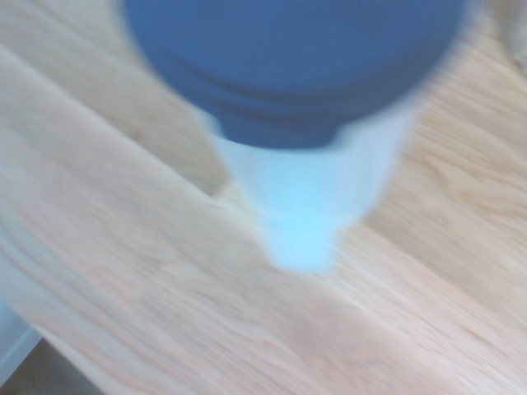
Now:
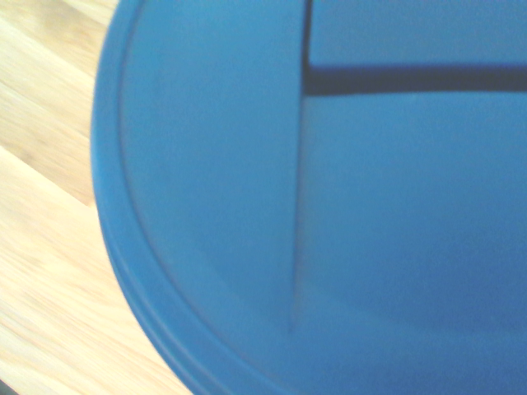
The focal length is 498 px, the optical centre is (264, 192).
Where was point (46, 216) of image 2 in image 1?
[162, 207]
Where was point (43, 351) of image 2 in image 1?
[165, 371]
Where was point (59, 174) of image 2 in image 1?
[175, 156]
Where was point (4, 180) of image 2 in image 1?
[111, 164]
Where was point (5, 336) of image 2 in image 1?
[119, 351]
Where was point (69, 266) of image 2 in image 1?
[192, 267]
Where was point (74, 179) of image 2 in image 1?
[193, 163]
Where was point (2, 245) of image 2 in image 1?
[112, 241]
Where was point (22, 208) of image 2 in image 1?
[134, 197]
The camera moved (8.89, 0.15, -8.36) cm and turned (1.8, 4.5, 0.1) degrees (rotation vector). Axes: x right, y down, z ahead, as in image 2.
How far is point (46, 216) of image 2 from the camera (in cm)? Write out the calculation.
Same point in image 1: (162, 207)
Lens distortion: small
Without the rotation = (162, 207) rotated by (-1.8, -4.5, -0.1) degrees = (120, 223)
Parallax in x = 120 − 46 = 74 px
Pixels from centre = 120 − 264 = -144 px
Depth = (focal length × move right − pixels from centre × move ahead) / parallax = (498 × 8.89 − (-144) × (-8.36)) / 74 = (4427.22 − 1203.84) / 74 = 3223.38 / 74 = 43.6 cm
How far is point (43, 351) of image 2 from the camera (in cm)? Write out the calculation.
Same point in image 1: (165, 371)
Lens distortion: small
Without the rotation = (165, 371) rotated by (-1.8, -4.5, -0.1) degrees = (122, 393)
Parallax in x = 122 − 43 = 79 px
Pixels from centre = 122 − 264 = -142 px
Depth = (focal length × move right − pixels from centre × move ahead) / parallax = (498 × 8.89 − (-142) × (-8.36)) / 79 = (4427.22 − 1187.12) / 79 = 3240.1 / 79 = 41.0 cm
